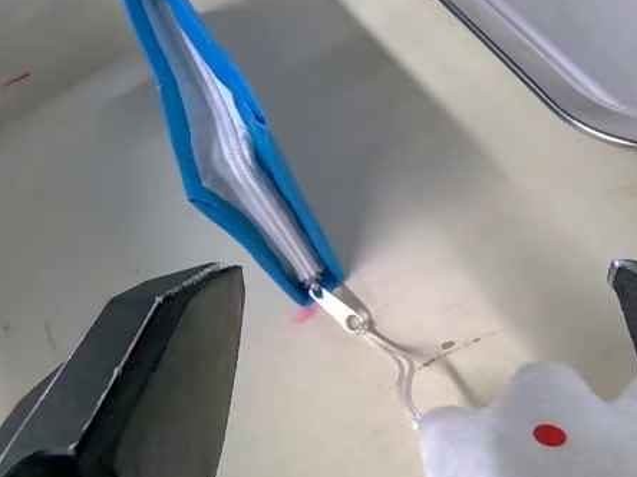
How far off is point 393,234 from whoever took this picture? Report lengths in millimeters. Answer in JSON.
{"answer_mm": 195}

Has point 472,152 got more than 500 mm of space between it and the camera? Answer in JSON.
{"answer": false}

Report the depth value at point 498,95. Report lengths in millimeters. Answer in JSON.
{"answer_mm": 207}

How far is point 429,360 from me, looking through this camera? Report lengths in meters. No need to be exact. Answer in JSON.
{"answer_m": 0.17}

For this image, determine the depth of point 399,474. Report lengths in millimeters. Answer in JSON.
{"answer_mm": 161}

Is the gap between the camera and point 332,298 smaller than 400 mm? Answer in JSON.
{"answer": true}

